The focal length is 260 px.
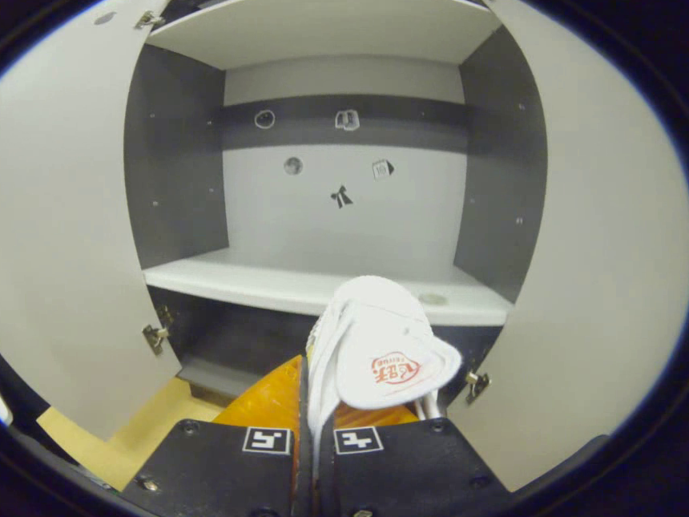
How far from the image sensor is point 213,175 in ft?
1.447

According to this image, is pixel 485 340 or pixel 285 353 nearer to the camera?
pixel 485 340

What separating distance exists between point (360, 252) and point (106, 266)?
450mm

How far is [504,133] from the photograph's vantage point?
24.5 centimetres

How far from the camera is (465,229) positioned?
0.445 metres

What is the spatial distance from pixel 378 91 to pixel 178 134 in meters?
0.367

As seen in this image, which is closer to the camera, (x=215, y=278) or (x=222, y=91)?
(x=215, y=278)

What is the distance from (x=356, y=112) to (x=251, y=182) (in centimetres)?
26.7

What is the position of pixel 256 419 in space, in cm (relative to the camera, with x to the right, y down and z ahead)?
(-3.1, 7.0, 7.5)

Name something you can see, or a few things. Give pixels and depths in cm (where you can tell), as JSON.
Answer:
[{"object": "white sneaker", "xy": [384, 349]}, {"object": "cabinet", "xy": [325, 285], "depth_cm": 32.0}]

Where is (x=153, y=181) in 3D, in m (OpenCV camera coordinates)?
(-0.270, -0.129, 0.278)

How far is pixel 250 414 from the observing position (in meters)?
0.078

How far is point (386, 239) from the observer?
509mm

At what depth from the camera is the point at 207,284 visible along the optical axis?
27.9cm

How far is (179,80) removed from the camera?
25.3 centimetres

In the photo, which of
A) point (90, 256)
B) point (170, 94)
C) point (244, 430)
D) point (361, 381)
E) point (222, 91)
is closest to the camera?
point (244, 430)

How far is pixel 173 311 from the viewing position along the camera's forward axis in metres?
0.339

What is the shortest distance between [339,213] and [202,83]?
0.408 m
